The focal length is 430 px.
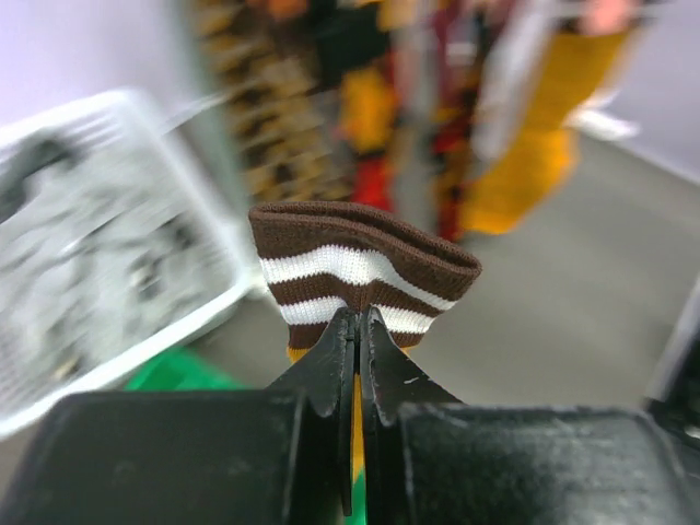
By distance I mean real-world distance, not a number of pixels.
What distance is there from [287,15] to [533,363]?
410 millimetres

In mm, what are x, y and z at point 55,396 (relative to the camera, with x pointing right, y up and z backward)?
(-246, -109, -345)

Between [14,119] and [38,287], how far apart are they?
228mm

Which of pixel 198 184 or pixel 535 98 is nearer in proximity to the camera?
pixel 535 98

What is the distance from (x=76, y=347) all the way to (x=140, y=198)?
176 mm

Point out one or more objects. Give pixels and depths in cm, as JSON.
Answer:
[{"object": "mustard-orange sock", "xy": [361, 257], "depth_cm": 12.7}]

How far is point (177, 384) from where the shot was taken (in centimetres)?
41.7

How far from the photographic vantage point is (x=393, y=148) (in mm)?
296

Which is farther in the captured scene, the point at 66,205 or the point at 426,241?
the point at 66,205

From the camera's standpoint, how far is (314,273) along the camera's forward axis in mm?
133

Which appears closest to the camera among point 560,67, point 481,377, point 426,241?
point 426,241

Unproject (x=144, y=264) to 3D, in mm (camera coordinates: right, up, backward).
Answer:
(-215, -1, -434)

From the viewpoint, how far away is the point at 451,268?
12.3cm

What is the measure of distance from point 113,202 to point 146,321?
0.152 m

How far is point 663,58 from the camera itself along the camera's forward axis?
0.563m

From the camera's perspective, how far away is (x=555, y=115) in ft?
1.207

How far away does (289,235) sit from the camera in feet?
0.410

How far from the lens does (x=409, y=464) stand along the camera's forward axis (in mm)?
32
